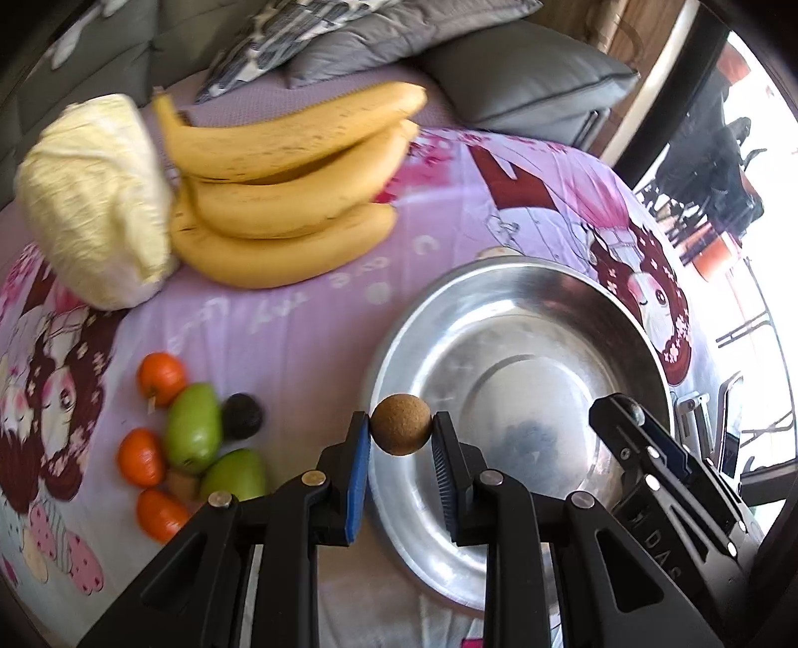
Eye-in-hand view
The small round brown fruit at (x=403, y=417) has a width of 24 mm.
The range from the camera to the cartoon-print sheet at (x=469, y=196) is 260 mm.
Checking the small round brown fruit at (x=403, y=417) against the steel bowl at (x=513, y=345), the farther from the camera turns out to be the steel bowl.
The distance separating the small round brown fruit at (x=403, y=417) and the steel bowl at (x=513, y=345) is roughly 124 mm.
